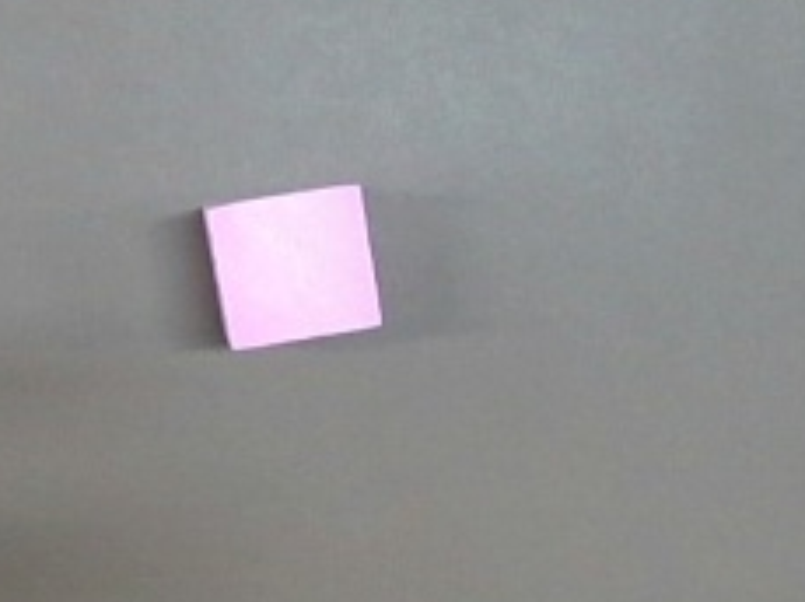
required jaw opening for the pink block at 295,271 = 0.062 m.
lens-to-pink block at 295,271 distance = 0.548 m.
